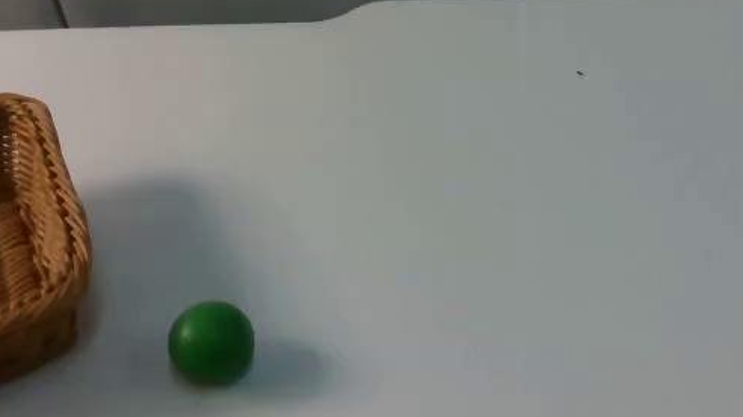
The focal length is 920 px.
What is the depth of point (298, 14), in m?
0.809
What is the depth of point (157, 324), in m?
0.518
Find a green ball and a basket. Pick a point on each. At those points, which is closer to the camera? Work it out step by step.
Green ball: pixel (213, 337), depth ≈ 46.7 cm
Basket: pixel (12, 225), depth ≈ 56.0 cm
Compare the depths: 46.7 < 56.0
Closer to the camera: green ball
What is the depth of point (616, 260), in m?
0.543
